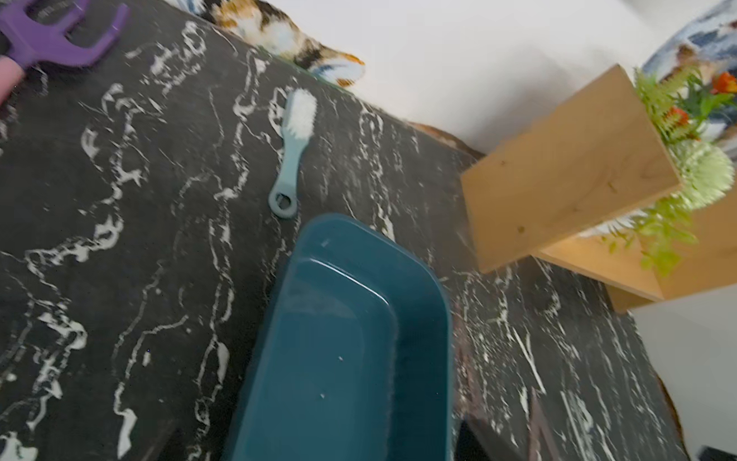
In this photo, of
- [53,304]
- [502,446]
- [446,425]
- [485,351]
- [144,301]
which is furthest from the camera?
[485,351]

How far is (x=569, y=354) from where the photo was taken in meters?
0.577

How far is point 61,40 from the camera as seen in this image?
285 mm

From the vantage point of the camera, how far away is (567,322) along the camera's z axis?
60.8 cm

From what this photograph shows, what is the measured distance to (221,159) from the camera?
0.347 m

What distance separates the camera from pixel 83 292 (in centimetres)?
23.6

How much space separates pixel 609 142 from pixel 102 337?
0.498m

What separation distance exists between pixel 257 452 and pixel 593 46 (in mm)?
592

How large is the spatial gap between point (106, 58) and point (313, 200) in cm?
23.0

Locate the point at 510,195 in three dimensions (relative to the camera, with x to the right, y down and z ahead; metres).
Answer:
(0.182, -0.043, 0.518)

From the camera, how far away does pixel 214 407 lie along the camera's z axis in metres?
0.261

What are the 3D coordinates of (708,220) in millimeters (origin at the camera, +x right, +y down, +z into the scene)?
(524, -14, 655)

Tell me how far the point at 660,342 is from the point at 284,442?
2.450 feet

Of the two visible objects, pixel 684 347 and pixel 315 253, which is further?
pixel 684 347

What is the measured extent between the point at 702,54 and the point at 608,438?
1.629 ft

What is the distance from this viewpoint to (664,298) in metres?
0.673

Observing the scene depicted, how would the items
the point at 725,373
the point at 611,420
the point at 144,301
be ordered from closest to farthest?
the point at 144,301
the point at 611,420
the point at 725,373

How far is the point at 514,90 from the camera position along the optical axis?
1.881ft

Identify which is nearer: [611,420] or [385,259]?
[385,259]

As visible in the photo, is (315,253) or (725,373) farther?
(725,373)

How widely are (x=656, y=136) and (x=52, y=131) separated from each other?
53.5 centimetres

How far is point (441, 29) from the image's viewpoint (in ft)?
1.581

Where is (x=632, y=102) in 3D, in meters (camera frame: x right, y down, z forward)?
(0.266, -0.123, 0.418)
